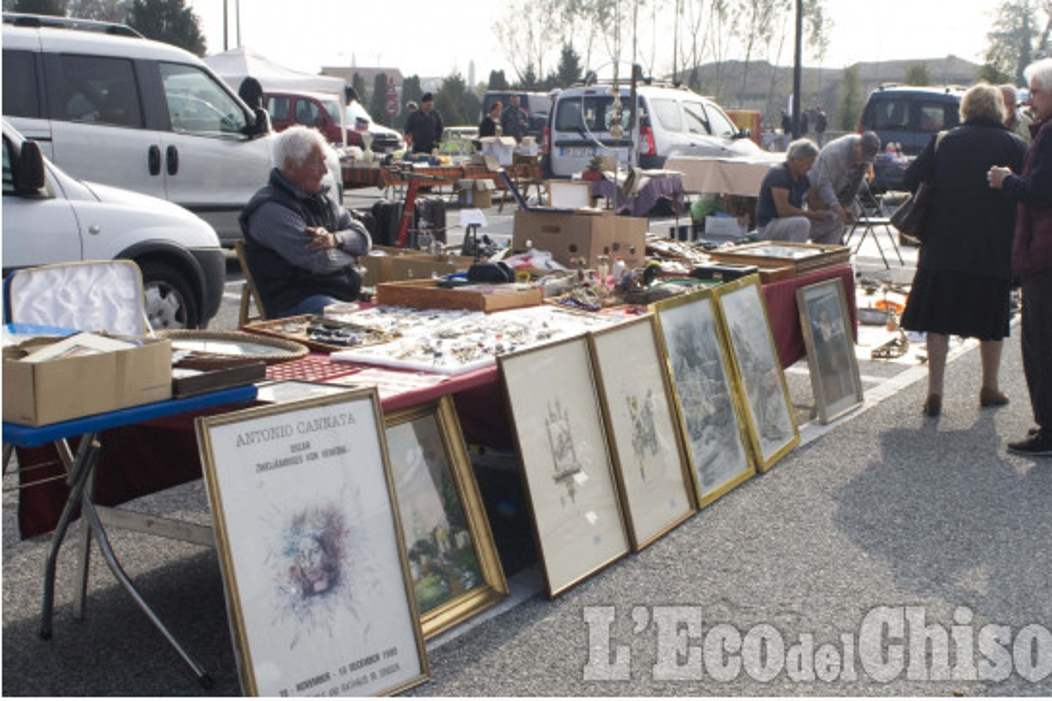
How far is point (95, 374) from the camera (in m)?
2.951
